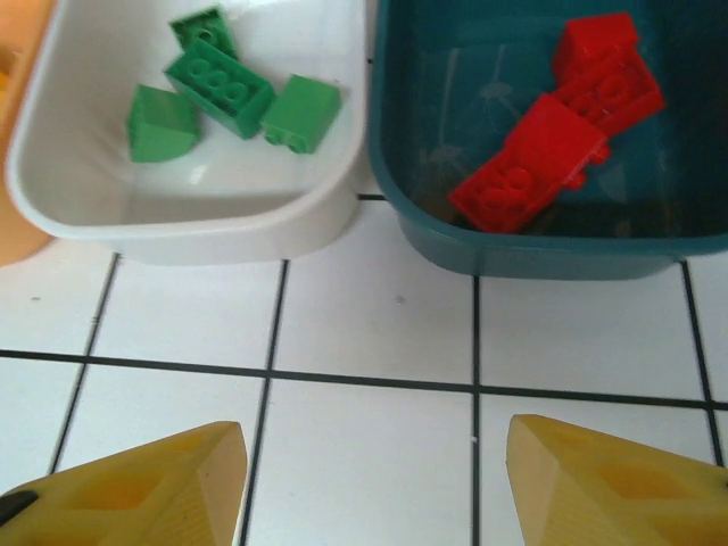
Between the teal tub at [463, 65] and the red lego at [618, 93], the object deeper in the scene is the teal tub.
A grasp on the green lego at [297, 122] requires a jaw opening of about 33 mm.
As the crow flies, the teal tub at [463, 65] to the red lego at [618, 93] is 89 mm.
